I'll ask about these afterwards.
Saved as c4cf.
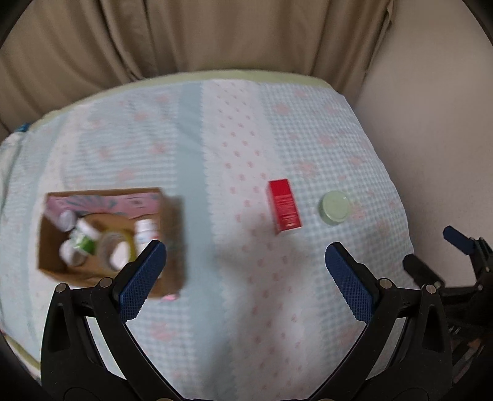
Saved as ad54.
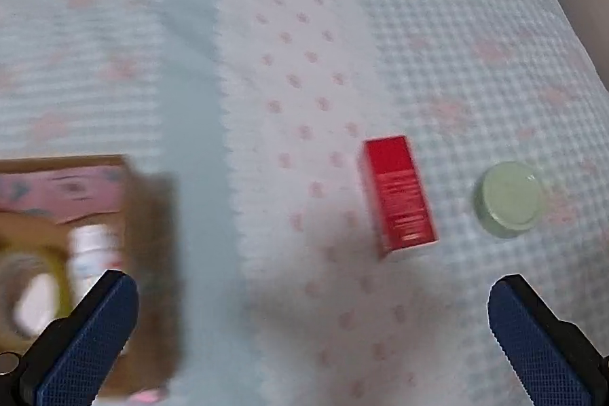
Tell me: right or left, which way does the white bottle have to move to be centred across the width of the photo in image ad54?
right
